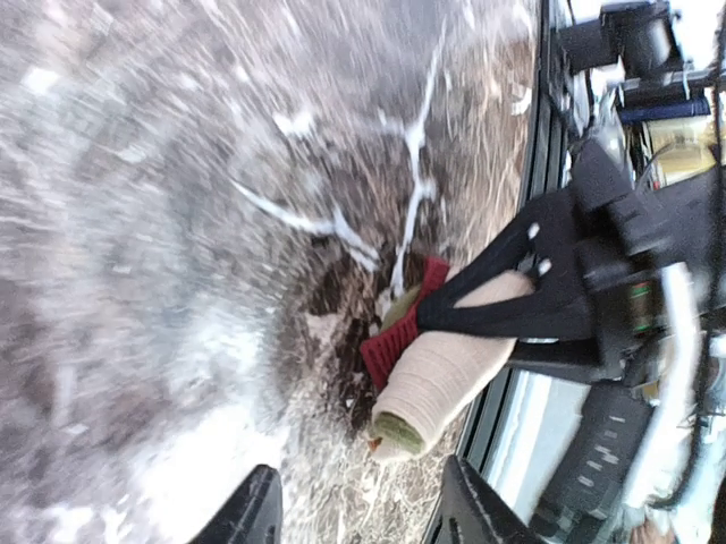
From the lens, the surface at 64,115 is about 9 centimetres away.
The estimated depth of the roll at 448,374 from the camera is 14 centimetres.
The depth at the surface at 84,49 is 9 centimetres.
From where the picture was taken, the surface at 73,295 is about 9 centimetres away.
The range from the camera to the surface at 168,93 is 11 centimetres.
